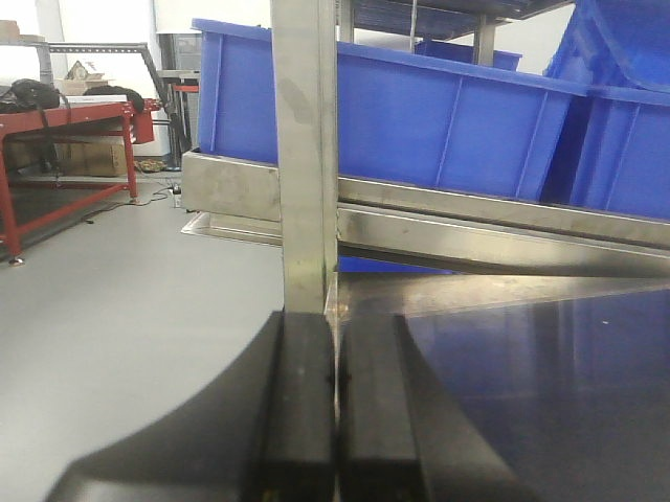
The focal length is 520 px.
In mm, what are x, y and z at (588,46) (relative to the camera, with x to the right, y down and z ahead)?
(374, -255, 730)

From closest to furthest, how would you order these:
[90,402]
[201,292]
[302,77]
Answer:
1. [302,77]
2. [90,402]
3. [201,292]

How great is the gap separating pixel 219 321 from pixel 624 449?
6.080 feet

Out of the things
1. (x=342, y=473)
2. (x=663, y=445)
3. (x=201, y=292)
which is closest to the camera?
(x=342, y=473)

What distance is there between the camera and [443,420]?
0.078 m

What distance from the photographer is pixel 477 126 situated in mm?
642

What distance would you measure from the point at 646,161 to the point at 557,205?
0.117 meters

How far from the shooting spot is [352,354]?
0.096 metres

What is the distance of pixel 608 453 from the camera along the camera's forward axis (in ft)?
1.051

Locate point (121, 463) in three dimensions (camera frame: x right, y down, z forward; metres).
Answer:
(-0.024, 0.028, 0.061)

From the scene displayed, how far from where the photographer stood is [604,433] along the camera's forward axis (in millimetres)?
337

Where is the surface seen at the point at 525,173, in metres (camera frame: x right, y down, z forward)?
(0.254, -0.070, 0.652)

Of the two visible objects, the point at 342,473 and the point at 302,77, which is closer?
the point at 342,473

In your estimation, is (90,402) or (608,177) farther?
(90,402)

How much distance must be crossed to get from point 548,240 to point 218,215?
399 mm

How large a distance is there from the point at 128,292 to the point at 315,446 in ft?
7.945

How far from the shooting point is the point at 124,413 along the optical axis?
5.041ft

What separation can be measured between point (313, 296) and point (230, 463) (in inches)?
22.22

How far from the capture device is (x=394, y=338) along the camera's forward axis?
10.1cm

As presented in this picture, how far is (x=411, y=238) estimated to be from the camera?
1.985 ft

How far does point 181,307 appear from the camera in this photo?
2174 millimetres

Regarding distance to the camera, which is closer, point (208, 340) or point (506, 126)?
point (506, 126)

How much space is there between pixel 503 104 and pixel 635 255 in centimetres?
23.4
